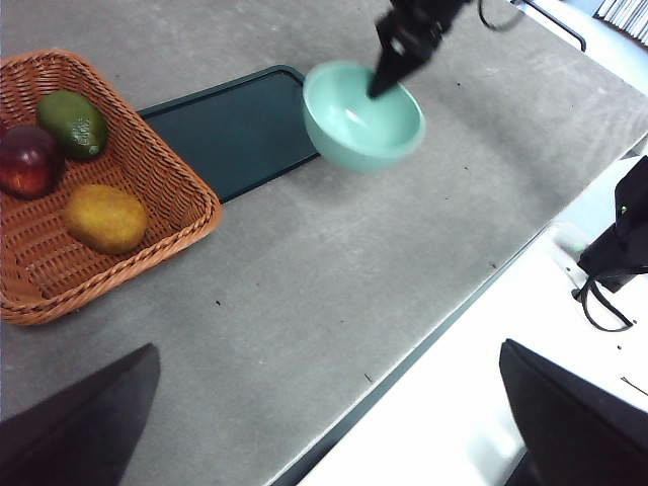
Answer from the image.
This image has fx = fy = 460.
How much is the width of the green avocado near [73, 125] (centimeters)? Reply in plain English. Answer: 4.9 centimetres or so.
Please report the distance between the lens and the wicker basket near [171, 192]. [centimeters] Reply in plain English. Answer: Looks like 45.2 centimetres.
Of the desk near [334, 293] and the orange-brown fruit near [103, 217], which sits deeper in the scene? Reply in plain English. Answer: The desk, by depth.
